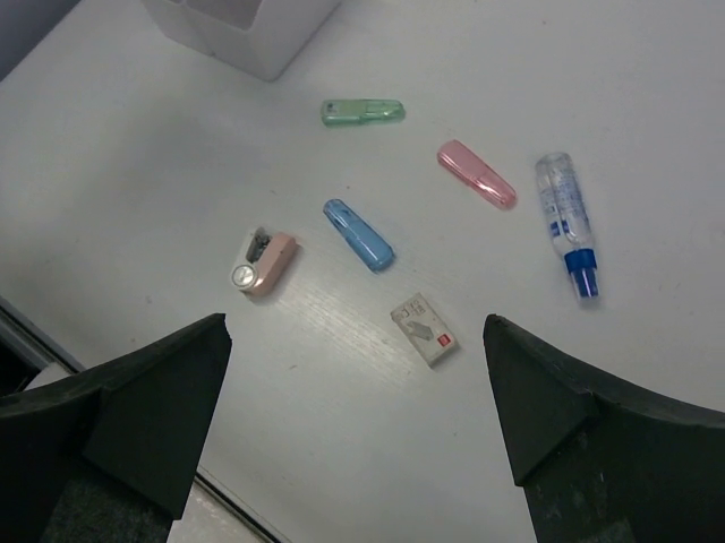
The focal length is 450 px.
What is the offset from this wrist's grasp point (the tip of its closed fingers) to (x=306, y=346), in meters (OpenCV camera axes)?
(-0.052, 0.050, 0.240)

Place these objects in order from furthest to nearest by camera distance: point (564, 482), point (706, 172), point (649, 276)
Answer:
point (706, 172) > point (649, 276) > point (564, 482)

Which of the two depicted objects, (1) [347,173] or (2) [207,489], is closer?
(2) [207,489]

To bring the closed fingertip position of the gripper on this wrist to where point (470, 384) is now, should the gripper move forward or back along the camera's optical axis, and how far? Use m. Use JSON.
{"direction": "forward", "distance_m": 0.209}

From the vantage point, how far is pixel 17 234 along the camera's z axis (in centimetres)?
47.9

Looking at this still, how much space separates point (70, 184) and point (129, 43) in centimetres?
20.5

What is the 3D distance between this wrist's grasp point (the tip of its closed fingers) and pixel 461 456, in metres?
0.242

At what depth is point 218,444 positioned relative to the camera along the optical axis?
1.220 feet

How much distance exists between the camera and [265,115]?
1.587 ft

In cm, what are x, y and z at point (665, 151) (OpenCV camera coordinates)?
(26.8, -10.7, 40.2)

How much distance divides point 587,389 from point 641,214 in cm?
36.6

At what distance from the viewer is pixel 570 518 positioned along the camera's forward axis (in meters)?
0.085

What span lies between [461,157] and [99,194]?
0.388 meters

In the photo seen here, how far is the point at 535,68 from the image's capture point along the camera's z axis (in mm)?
454

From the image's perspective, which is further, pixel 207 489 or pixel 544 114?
pixel 544 114

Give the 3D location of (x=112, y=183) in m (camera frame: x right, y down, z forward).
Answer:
(-0.285, -0.093, 0.483)

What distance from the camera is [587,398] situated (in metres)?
0.080

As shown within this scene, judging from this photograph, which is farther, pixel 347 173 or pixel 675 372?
pixel 347 173

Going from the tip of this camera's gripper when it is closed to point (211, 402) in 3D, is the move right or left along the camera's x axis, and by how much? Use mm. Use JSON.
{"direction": "left", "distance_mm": 43}

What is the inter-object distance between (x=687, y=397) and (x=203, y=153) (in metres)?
0.498

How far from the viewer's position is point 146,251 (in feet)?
1.466

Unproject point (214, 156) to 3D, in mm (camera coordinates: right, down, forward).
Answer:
(-169, -120, 475)

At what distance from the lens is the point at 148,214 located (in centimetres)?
46.2

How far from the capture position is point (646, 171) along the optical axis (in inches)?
15.66

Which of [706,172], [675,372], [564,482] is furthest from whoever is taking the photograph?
[706,172]

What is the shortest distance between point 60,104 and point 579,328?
24.80 inches

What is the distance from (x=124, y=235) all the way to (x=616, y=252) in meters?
0.474
